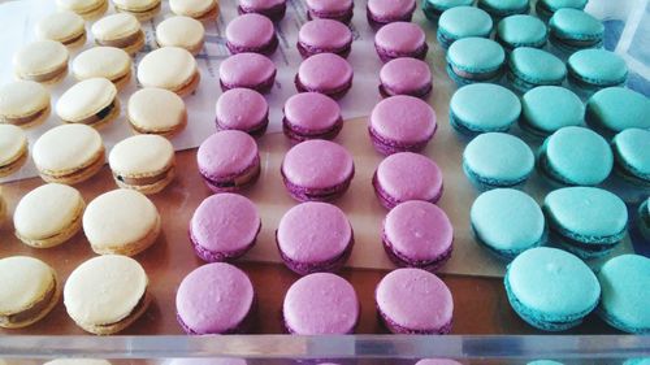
| estimated width of the turquoise macaron located at x=551, y=289 | 2 inches |
| the cream macaron located at x=107, y=294 est. width | 2 inches |
